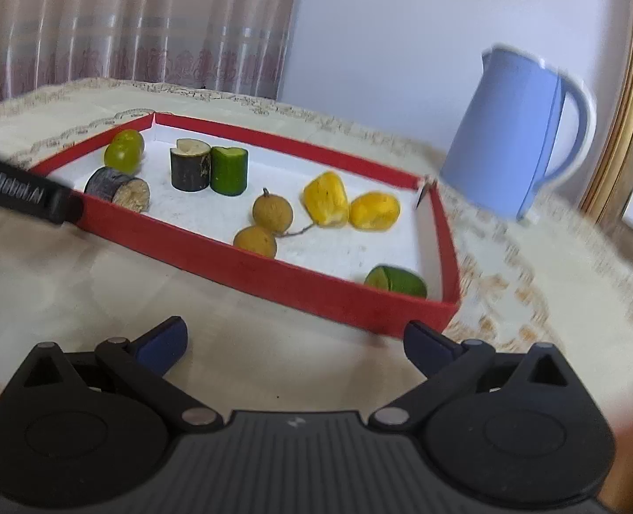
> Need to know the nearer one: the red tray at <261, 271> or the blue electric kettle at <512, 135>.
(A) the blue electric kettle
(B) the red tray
B
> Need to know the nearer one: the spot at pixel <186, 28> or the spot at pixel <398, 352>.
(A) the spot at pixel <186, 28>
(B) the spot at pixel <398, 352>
B
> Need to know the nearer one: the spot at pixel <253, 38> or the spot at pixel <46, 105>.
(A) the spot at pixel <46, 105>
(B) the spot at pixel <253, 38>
A
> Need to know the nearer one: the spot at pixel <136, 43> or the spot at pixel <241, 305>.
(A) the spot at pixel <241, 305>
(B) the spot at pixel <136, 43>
A
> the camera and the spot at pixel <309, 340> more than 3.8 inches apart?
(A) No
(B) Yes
B
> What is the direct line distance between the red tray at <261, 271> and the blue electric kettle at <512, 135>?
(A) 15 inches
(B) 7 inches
A
